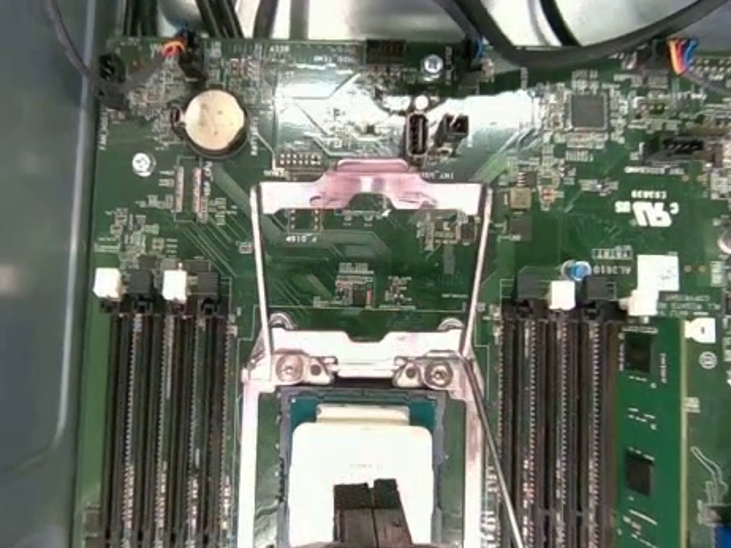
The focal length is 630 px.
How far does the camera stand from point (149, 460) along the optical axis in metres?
0.193

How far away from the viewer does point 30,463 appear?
0.171 metres

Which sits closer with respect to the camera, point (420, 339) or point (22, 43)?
point (22, 43)

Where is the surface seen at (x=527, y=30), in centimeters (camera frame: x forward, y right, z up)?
(22.3, 5.8, 8.6)

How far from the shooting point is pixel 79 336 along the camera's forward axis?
19.6 centimetres

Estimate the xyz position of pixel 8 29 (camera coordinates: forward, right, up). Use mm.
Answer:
(152, -91, 62)

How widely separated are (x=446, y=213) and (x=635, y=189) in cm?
6.2

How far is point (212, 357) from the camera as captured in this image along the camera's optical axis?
19.7 cm

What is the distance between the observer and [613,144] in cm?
20.9

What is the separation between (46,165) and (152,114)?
41mm

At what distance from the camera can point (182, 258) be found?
0.661 feet

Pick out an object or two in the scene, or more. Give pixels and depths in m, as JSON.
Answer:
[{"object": "cpu cover", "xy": [369, 186], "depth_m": 0.202}, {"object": "motherboard", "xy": [352, 274], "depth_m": 0.203}]

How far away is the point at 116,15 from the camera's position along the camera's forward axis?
0.214 meters

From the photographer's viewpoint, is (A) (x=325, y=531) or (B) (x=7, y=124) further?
(A) (x=325, y=531)

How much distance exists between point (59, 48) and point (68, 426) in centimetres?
11.6

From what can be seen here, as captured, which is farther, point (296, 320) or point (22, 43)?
point (296, 320)

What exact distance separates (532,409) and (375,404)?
1.94 inches

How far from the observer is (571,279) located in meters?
0.201
